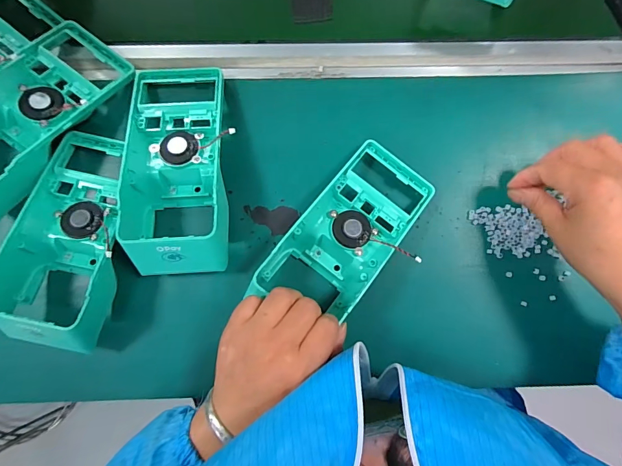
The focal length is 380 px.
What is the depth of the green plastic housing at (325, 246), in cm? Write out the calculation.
Opposite edges: (374, 140), (252, 295)
Actual span ≈ 17.9 cm
Span in the image = √((374 − 252)² + (295 − 140)²) = 197 px
Depth = focal length × actual span ÷ span in the image = 380 × 17.9 ÷ 197 = 34.5 cm
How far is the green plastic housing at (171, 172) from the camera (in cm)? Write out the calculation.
Opposite edges: (173, 69), (171, 274)
Actual span ≈ 18.0 cm
Span in the image = √((173 − 171)² + (274 − 69)²) = 205 px
Depth = focal length × actual span ÷ span in the image = 380 × 18.0 ÷ 205 = 33.4 cm
